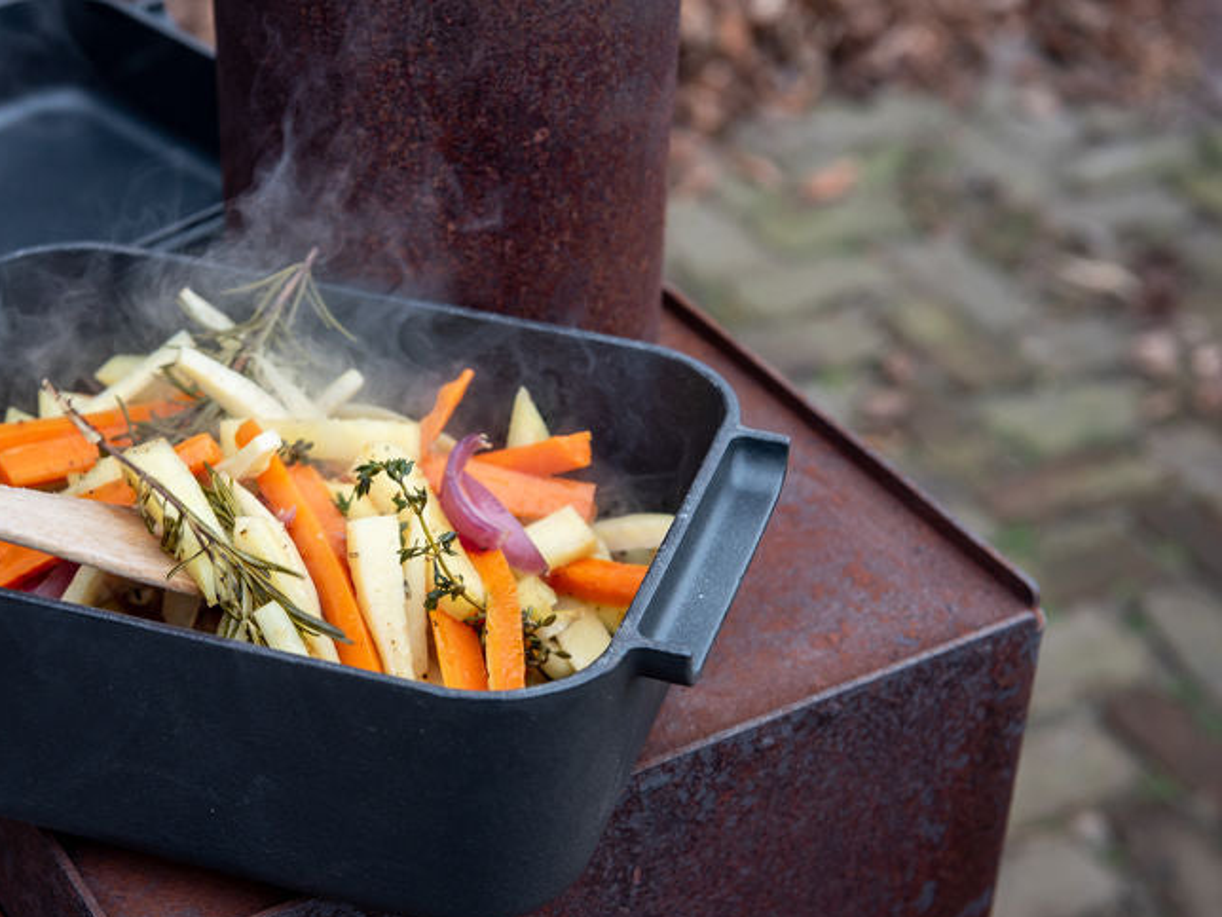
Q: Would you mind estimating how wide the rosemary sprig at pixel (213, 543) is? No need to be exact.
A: 3 cm
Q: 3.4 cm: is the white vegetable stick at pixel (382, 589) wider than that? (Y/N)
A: N
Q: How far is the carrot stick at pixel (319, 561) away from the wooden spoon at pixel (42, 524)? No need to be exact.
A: 10 cm
